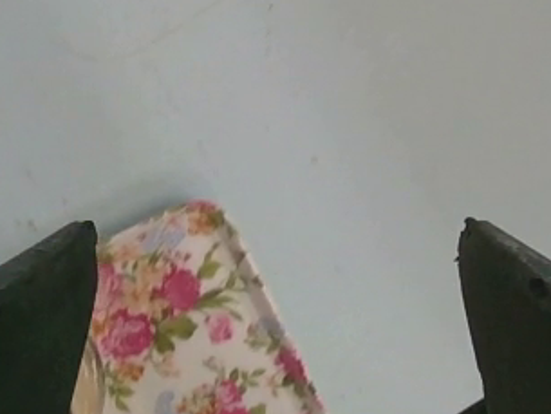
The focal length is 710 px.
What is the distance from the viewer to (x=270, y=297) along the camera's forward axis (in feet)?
1.379

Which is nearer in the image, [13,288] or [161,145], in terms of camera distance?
[13,288]

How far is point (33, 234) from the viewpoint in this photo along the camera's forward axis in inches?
16.01

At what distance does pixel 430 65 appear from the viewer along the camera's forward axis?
0.440 m

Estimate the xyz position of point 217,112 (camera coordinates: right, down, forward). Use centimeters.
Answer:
(-3.4, -5.6, 41.9)

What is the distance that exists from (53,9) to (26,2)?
0.050 ft

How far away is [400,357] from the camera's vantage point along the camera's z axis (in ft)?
1.503

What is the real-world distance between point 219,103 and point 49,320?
0.309 meters

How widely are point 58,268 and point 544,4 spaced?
0.416 meters

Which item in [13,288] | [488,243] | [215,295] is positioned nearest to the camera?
[13,288]

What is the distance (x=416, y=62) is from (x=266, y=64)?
0.315ft

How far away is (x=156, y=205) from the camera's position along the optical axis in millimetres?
418

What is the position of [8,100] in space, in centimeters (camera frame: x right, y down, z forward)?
(-15.1, -6.0, 39.6)

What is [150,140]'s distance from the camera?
1.355ft

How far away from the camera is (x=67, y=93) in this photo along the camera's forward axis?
1.318ft

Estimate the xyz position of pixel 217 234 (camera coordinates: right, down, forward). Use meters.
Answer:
(-0.034, 0.016, 0.423)

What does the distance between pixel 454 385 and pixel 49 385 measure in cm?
38.9

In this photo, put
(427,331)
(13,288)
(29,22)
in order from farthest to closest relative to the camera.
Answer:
1. (427,331)
2. (29,22)
3. (13,288)

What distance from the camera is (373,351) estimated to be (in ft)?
1.490

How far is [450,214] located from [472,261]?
0.324 metres

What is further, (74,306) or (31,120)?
(31,120)

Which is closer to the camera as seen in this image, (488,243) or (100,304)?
(488,243)

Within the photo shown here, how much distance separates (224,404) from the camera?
1.431ft
